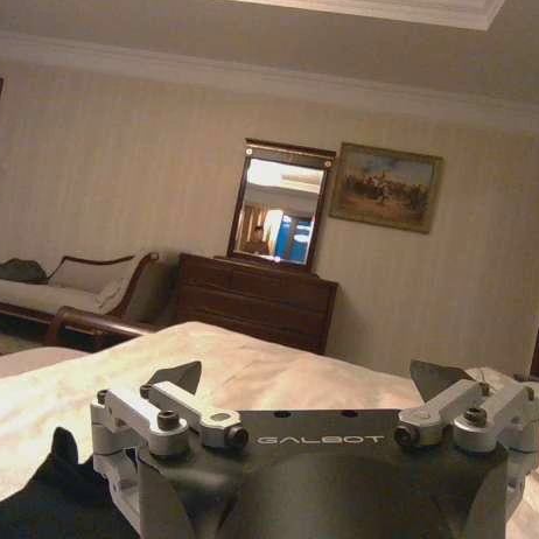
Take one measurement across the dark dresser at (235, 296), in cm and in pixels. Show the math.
Physical span ≈ 108.5 cm
Edge pixels: (179, 284), (331, 317)
Span in pixels = √((331 - 179)² + (317 - 284)²) = 156 px
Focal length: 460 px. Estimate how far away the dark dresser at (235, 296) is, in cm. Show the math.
Depth = focal length × physical span / span in pixels = 460 × 108.5 / 156 = 319.9 cm
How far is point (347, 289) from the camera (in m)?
3.561
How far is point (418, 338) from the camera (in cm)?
348.5
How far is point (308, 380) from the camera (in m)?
1.257
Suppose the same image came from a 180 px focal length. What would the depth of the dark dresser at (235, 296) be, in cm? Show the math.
Depth = focal length × physical span / span in pixels = 180 × 108.5 / 156 = 125.2 cm
